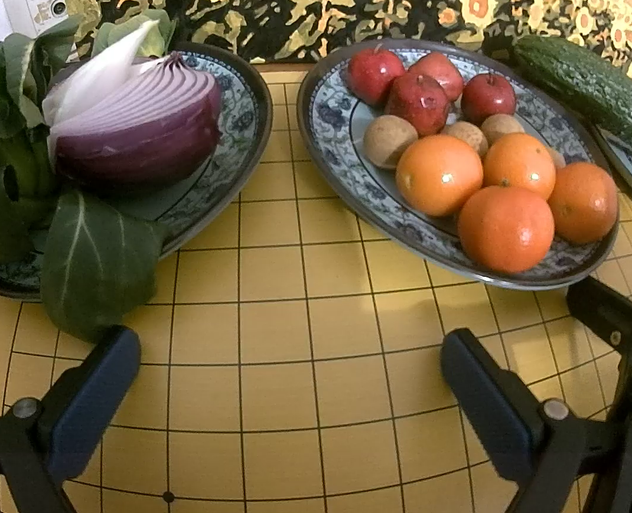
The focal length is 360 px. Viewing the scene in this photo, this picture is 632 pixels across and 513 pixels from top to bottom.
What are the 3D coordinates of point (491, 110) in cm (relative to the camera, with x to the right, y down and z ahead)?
(9.0, -7.1, 15.6)

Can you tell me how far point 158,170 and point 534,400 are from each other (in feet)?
0.41

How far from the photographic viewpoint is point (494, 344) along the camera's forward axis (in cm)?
12.1

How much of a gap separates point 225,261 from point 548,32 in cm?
27.7

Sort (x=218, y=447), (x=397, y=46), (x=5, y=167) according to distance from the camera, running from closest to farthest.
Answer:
(x=5, y=167)
(x=218, y=447)
(x=397, y=46)

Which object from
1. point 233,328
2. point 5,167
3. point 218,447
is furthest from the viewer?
point 233,328

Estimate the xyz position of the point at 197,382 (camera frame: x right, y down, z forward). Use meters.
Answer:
(-0.038, 0.042, 0.108)

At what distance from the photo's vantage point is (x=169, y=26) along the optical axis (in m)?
0.16

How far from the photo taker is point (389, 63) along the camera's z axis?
0.16 metres

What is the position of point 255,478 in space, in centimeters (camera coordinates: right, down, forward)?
(-1.7, 6.8, 9.4)

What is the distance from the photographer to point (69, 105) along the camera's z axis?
3.77 inches

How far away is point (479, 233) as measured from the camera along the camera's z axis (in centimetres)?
10.9

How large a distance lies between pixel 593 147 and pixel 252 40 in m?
0.22

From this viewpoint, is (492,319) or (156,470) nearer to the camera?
(156,470)

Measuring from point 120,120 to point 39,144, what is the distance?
3.1 centimetres

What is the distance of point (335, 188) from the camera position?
0.13 meters

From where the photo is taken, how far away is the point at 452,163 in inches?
4.67

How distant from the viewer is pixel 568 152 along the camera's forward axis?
0.17 m

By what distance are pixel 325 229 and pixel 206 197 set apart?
4.8 centimetres

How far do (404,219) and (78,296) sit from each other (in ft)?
0.39

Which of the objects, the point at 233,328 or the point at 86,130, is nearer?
the point at 86,130

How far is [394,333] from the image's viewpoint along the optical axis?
0.399ft

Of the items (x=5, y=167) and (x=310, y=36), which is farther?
(x=310, y=36)
